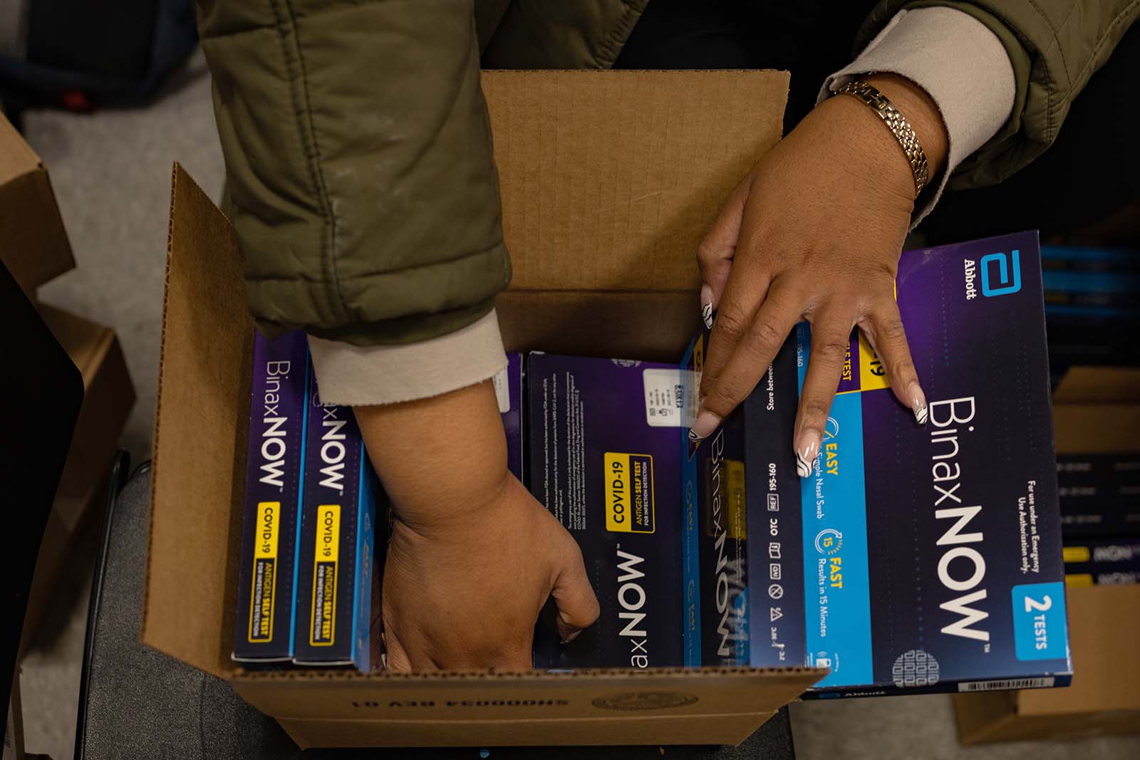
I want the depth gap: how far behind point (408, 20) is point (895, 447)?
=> 10.7 cm
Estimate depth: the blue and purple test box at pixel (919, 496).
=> 55.6 cm
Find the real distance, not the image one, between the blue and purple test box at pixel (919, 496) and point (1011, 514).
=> 3.8 cm
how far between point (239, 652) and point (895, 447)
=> 29.6 cm
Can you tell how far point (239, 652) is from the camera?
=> 53.4 cm
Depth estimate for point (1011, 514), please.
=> 54.4 cm
